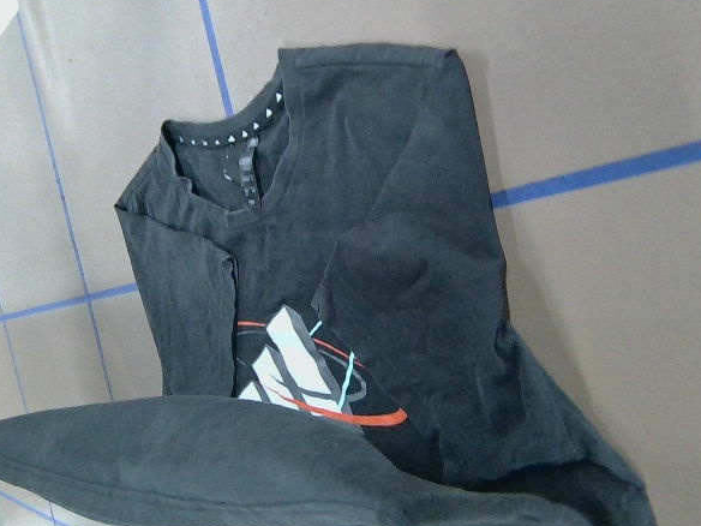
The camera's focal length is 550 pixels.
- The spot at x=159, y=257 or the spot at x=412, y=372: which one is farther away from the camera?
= spot at x=159, y=257
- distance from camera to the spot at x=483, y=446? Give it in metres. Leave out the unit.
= 0.377
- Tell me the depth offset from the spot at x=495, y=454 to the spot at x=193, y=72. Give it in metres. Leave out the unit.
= 0.151
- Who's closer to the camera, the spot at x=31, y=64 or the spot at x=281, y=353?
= spot at x=281, y=353
